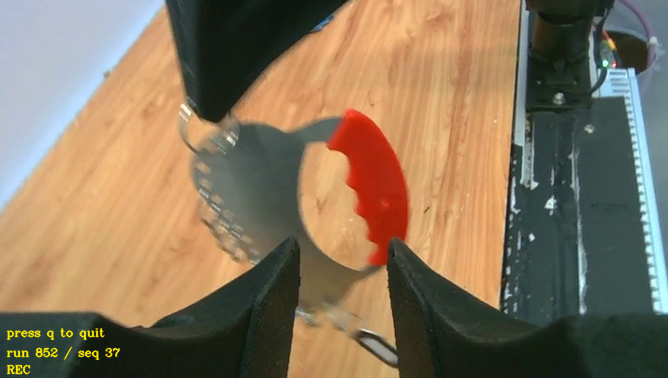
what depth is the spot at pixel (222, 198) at 17.3cm.
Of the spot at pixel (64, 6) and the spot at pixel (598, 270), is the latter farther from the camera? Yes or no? No.
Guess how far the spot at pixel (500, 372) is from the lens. 4.7cm.
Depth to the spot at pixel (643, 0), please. 53.8cm.
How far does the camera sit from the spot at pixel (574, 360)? 3.2cm.
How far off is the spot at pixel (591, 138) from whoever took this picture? 43.7cm.
